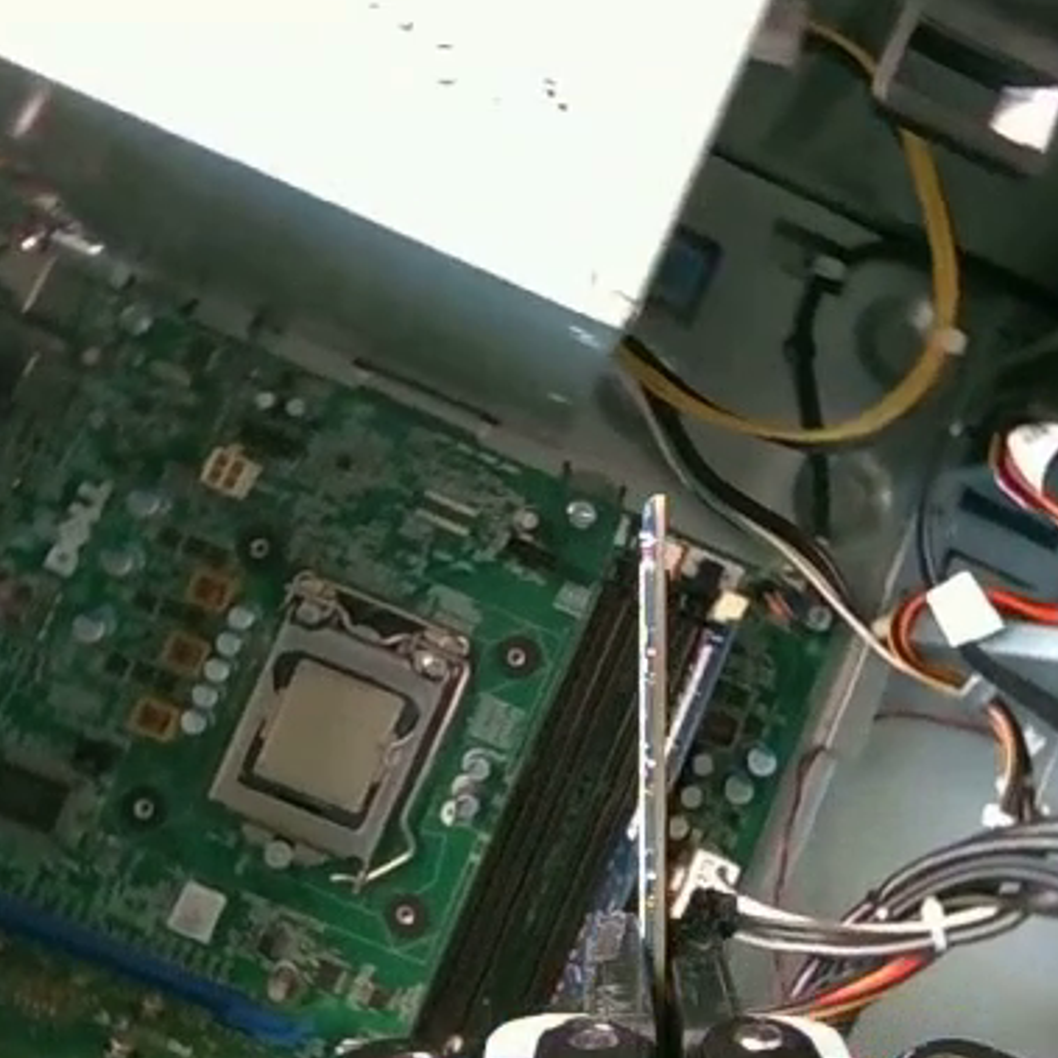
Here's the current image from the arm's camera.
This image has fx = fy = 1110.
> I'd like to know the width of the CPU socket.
About 5.0 cm.
